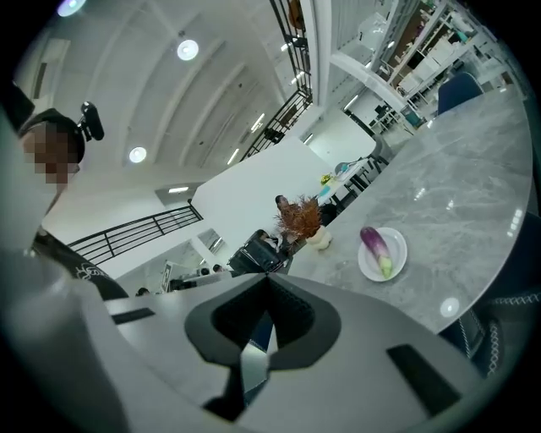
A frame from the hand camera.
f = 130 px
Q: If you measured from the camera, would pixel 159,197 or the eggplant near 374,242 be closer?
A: The eggplant near 374,242
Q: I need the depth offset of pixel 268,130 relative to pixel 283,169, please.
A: 1.51 metres
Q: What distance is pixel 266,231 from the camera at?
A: 3.72 metres
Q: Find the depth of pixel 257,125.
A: 6.76 metres
